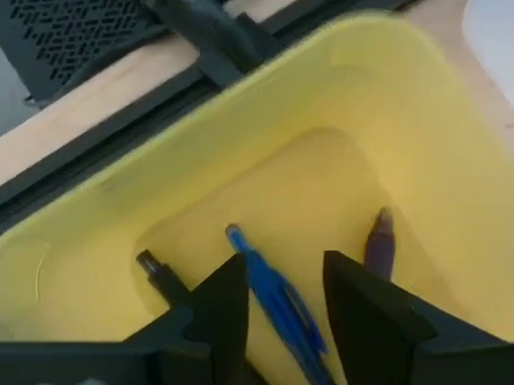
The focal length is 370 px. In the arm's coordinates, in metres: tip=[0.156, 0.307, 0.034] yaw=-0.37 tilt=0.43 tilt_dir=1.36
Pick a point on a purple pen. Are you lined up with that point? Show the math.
Purple pen: at (381, 239)
Going straight down, the gripper lands at: (282, 259)
Offset right in the image ~ 0.038 m
Offset up in the image ~ 0.007 m
Image right, in the arm's axes = (cos(yaw), sin(yaw)) = (cos(-0.37), sin(-0.37)) = (0.932, -0.362)
Image up, in the arm's axes = (-sin(yaw), cos(yaw)) = (0.362, 0.932)
Move = offset right * image right + offset up * image up = 0.038 * (0.932, -0.362) + 0.007 * (0.362, 0.932) = (0.038, -0.007) m
New position = tip + move = (0.156, 0.307) + (0.038, -0.007) = (0.194, 0.300) m
Distance to move = sqrt(0.038**2 + (-0.007)**2) = 0.039 m
Lined up (within 0.02 m)? 0.039 >= 0.02, so no
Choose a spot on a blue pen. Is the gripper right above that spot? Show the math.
Blue pen: at (276, 303)
Going straight down, the gripper lands at: (282, 259)
Offset right in the image ~ -0.002 m
Offset up in the image ~ -0.017 m
Image right, in the arm's axes = (cos(yaw), sin(yaw)) = (cos(-0.37), sin(-0.37)) = (0.932, -0.362)
Image up, in the arm's axes = (-sin(yaw), cos(yaw)) = (0.362, 0.932)
Move = offset right * image right + offset up * image up = -0.002 * (0.932, -0.362) + (-0.017) * (0.362, 0.932) = (-0.008, -0.015) m
New position = tip + move = (0.156, 0.307) + (-0.008, -0.015) = (0.148, 0.292) m
Distance to move = sqrt((-0.008)**2 + (-0.015)**2) = 0.017 m
Lined up (within 0.02 m)? 0.017 < 0.02, so yes
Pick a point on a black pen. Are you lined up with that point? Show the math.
Black pen: at (158, 275)
Going straight down, the gripper lands at: (282, 259)
Offset right in the image ~ -0.048 m
Offset up in the image ~ -0.006 m
Image right, in the arm's axes = (cos(yaw), sin(yaw)) = (cos(-0.37), sin(-0.37)) = (0.932, -0.362)
Image up, in the arm's axes = (-sin(yaw), cos(yaw)) = (0.362, 0.932)
Move = offset right * image right + offset up * image up = -0.048 * (0.932, -0.362) + (-0.006) * (0.362, 0.932) = (-0.047, 0.012) m
New position = tip + move = (0.156, 0.307) + (-0.047, 0.012) = (0.109, 0.319) m
Distance to move = sqrt((-0.047)**2 + 0.012**2) = 0.049 m
Lined up (within 0.02 m)? 0.049 >= 0.02, so no
